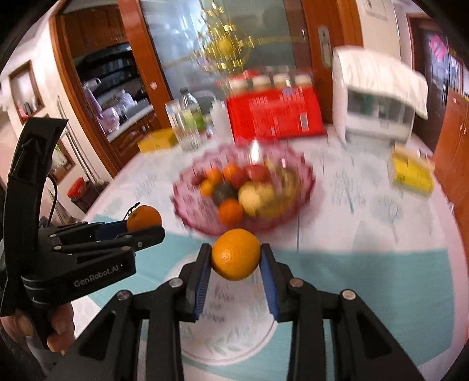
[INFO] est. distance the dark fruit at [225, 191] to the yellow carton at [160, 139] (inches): 18.5
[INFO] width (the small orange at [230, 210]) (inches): 1.7
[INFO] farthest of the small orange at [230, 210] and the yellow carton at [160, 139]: yellow carton
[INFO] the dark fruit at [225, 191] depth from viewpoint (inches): 13.3
